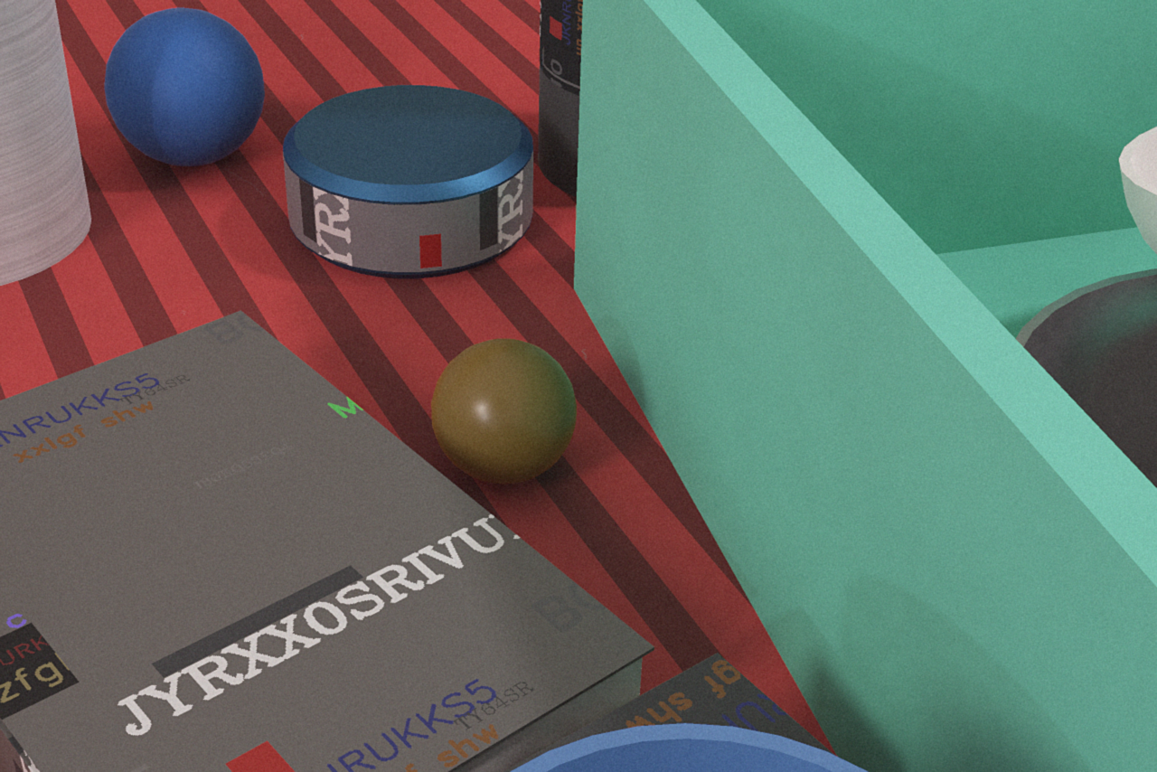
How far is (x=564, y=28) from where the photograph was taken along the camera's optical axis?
54.8 cm

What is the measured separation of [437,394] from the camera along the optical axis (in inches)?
16.82

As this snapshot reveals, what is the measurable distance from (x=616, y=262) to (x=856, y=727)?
175 millimetres

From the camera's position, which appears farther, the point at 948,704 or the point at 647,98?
the point at 647,98

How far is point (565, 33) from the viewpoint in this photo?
0.549m

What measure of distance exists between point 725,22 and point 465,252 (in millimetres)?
116

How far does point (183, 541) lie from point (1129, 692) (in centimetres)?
21.9

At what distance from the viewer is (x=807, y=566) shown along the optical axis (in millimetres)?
364

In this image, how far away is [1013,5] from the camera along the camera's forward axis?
0.499 meters

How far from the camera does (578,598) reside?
0.361 metres

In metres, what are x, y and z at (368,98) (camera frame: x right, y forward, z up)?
(-0.074, 0.562, 0.102)

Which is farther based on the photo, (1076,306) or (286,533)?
(1076,306)

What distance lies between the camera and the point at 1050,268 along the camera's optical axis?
541 mm

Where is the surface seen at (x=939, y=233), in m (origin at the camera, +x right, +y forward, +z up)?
(0.123, 0.542, 0.052)

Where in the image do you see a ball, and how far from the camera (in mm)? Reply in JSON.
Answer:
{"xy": [503, 410], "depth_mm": 415}

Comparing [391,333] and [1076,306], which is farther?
[391,333]

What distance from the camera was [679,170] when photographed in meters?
0.409

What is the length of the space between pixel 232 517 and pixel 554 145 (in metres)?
0.242
